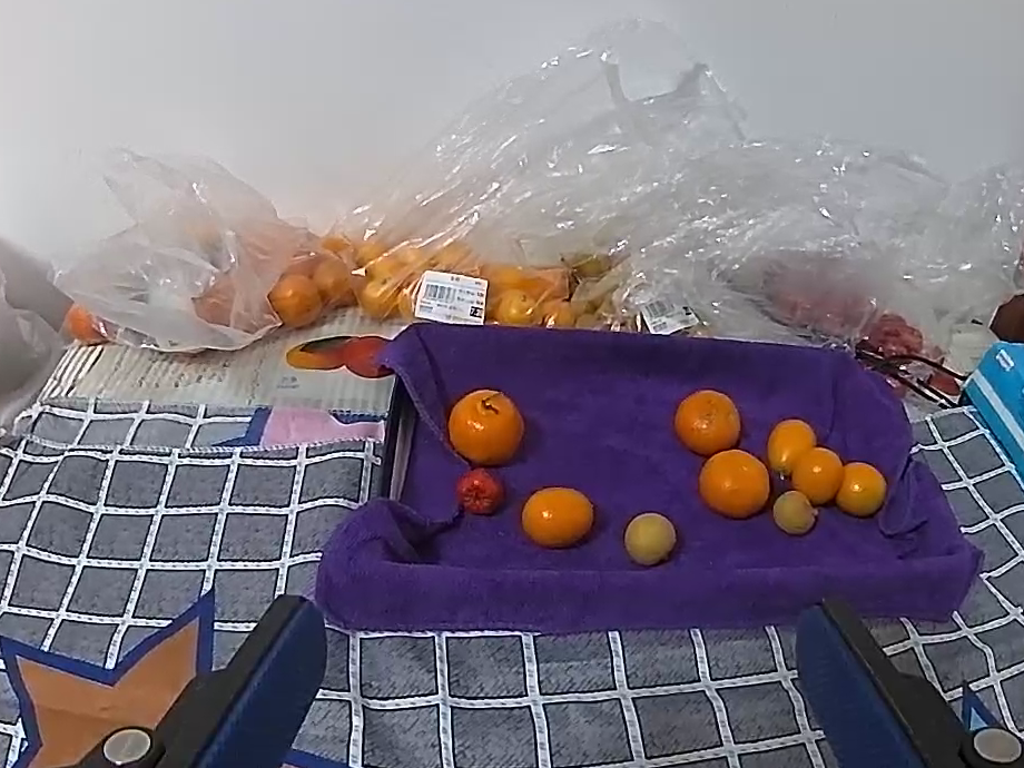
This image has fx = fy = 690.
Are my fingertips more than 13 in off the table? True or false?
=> false
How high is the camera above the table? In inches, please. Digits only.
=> 11.0
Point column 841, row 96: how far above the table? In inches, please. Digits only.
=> 8.1
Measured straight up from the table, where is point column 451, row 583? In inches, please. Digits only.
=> 1.2
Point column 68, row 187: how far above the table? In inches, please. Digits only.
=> 3.5
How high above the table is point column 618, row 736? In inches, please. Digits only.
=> 0.0
